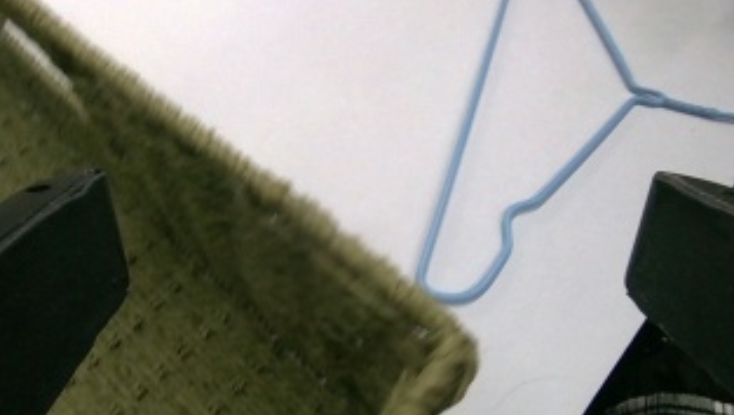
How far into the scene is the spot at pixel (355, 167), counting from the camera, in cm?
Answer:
28.1
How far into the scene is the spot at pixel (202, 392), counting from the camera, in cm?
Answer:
19.7
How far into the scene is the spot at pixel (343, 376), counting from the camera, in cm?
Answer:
17.3
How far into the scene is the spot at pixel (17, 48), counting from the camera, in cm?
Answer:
20.9
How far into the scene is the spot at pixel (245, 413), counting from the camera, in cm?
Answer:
19.5
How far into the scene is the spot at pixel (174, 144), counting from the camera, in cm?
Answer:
13.5
